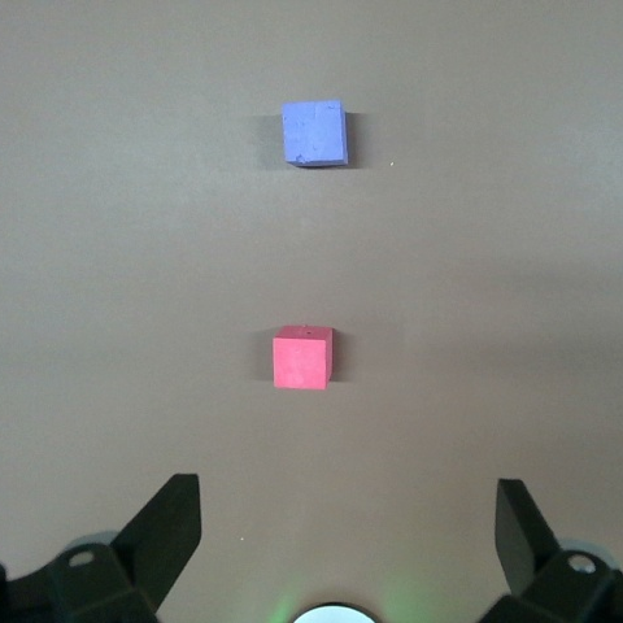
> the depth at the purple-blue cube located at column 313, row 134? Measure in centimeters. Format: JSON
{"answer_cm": 51.6}
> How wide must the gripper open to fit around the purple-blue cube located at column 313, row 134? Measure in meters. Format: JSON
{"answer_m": 0.067}
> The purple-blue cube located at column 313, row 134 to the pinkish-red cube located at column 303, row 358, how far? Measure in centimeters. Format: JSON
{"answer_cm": 24.1}
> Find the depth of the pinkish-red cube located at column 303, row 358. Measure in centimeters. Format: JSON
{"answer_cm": 56.7}
